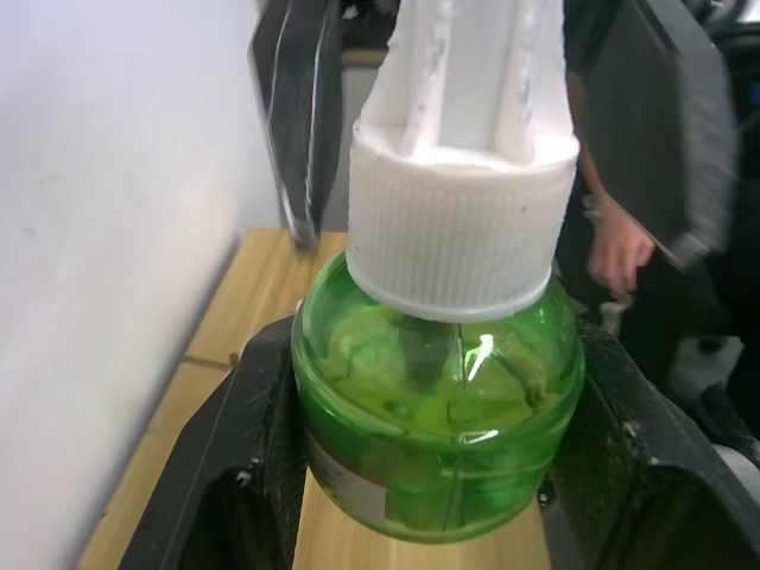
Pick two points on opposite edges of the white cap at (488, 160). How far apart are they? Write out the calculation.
Real size ≈ 2.6 cm
Edge pixels: (352, 154), (574, 164)
Size in pixels = sqrt((574 - 352)^2 + (164 - 154)^2) = 222 px
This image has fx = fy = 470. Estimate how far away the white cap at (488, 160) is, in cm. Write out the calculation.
Depth = focal length * real size / size in pixels = 470 * 2.6 / 222 = 5.5 cm
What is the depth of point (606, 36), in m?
0.083
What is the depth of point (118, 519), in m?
0.328
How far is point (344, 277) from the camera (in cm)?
6.4
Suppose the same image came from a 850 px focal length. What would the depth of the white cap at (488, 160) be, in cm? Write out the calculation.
Depth = focal length * real size / size in pixels = 850 * 2.6 / 222 = 10.0 cm
